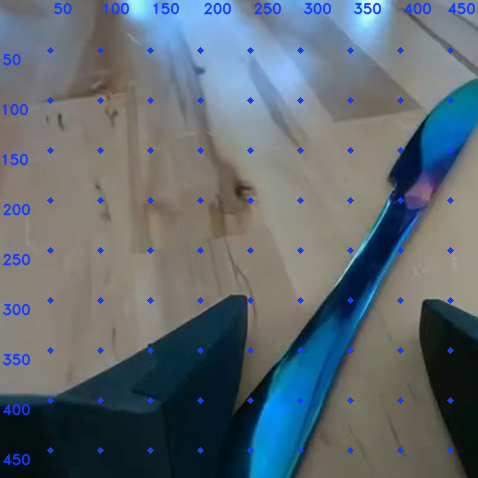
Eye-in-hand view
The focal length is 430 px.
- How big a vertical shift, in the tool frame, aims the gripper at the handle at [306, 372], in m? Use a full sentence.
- The TCP, moving up or down in the tool frame to center on the handle at [306, 372], needs to go 0.009 metres down.
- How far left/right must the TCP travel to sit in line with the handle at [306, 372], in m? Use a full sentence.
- Measured sideways from the fingers, the position of the handle at [306, 372] is 0.008 metres to the left.
